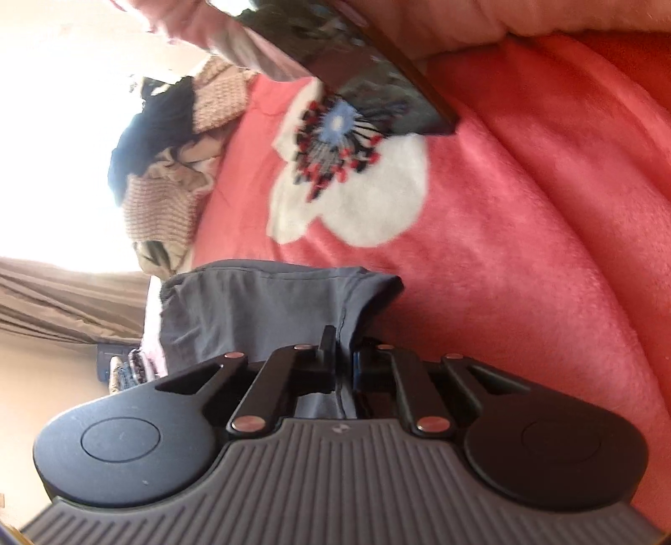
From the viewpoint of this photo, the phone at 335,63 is 15.4 cm away.
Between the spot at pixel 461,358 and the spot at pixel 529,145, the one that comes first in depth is the spot at pixel 461,358.
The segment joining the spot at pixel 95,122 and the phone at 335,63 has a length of 244.0 cm.
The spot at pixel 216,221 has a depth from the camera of 44.4 cm.
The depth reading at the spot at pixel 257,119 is 39.4 cm.
